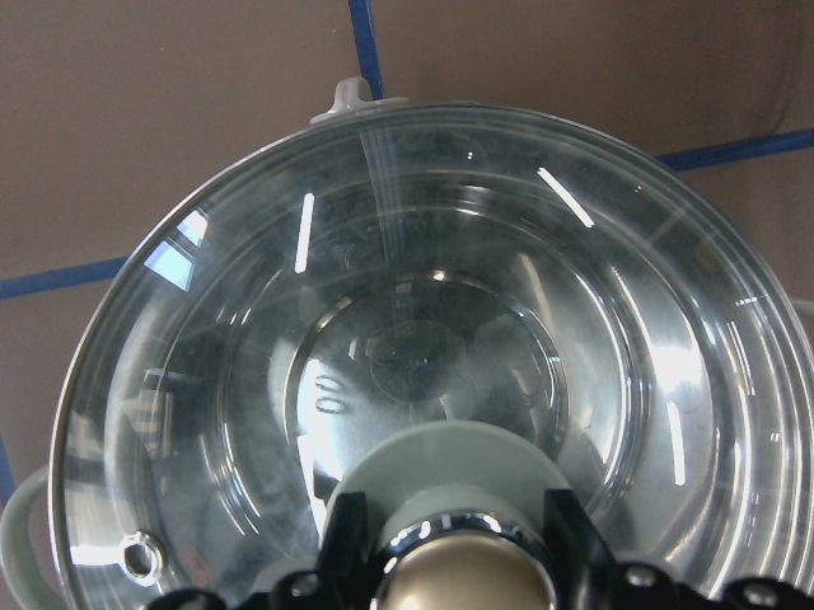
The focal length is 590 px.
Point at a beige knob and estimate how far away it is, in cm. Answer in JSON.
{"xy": [463, 578], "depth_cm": 12.7}
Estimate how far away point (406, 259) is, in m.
0.249
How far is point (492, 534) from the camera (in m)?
0.133
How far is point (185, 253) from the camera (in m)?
0.186
